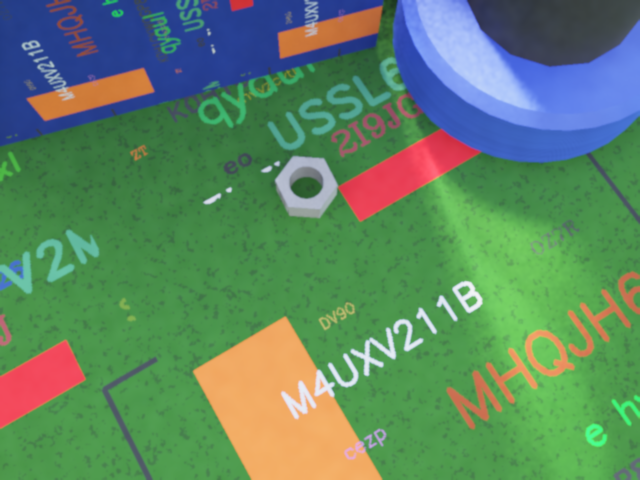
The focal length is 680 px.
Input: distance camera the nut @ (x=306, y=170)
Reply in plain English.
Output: The nut @ (x=306, y=170) sits about 24.7 cm away.
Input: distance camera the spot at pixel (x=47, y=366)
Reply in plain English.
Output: The spot at pixel (x=47, y=366) sits about 23.2 cm away.
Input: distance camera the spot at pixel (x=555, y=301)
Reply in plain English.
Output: The spot at pixel (x=555, y=301) sits about 24.1 cm away.
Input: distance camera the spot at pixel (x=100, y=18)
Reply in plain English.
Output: The spot at pixel (x=100, y=18) sits about 20.4 cm away.
